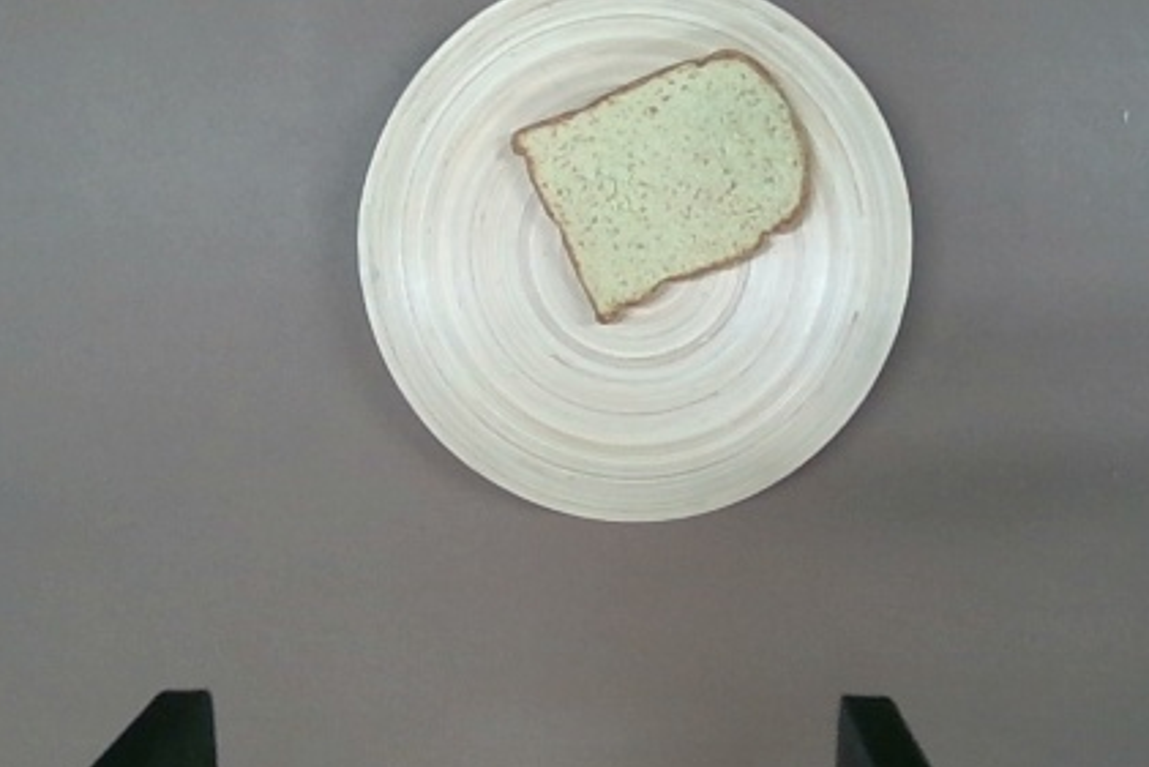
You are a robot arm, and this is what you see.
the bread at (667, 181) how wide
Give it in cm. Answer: 14 cm
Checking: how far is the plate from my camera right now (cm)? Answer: 61 cm
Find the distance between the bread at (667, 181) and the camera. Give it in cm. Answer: 58 cm
